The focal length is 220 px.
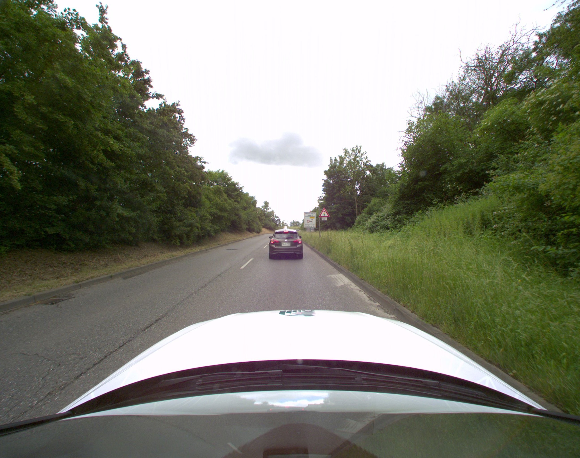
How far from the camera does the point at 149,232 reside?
12.5 m

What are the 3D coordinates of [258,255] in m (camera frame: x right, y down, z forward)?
(-2.05, 1.59, 12.55)

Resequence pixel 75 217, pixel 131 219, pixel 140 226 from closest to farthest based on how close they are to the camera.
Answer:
pixel 75 217 < pixel 131 219 < pixel 140 226

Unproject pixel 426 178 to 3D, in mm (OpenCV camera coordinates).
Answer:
(10367, -3770, 16972)

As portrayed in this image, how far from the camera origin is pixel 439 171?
1566 cm

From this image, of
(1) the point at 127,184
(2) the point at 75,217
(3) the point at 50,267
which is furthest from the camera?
(1) the point at 127,184

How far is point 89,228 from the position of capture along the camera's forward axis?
8.22m

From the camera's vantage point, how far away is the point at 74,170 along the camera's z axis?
7601 mm

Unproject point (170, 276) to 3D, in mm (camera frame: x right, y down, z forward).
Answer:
(-3985, 1561, 7009)

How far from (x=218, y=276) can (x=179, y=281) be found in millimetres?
1171

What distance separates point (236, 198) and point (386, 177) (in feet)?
65.5

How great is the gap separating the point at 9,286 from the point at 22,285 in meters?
0.30

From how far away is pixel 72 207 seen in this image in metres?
7.77

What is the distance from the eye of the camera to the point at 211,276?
7074 millimetres

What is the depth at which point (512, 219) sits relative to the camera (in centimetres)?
604

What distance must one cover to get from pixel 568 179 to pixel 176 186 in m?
13.9

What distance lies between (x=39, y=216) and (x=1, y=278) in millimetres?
2775

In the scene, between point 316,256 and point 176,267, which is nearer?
point 176,267

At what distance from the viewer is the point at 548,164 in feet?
10.4

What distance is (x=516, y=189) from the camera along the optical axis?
469 centimetres

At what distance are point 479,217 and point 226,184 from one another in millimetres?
29072

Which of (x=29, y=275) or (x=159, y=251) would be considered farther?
(x=159, y=251)

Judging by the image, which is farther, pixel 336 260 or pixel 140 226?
pixel 140 226
